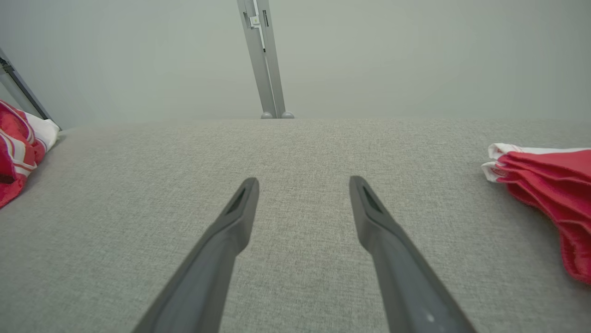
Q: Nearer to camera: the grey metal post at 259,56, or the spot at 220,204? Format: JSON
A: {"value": "spot at 220,204"}
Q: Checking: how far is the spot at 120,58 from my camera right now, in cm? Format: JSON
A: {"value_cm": 71.0}
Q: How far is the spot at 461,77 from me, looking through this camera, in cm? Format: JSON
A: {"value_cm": 53.3}
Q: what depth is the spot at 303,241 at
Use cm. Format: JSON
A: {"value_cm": 17.2}
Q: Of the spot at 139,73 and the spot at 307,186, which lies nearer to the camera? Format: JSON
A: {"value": "spot at 307,186"}
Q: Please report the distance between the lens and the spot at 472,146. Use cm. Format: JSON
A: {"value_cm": 24.6}
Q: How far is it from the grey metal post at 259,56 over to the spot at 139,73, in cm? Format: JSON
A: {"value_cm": 42.8}
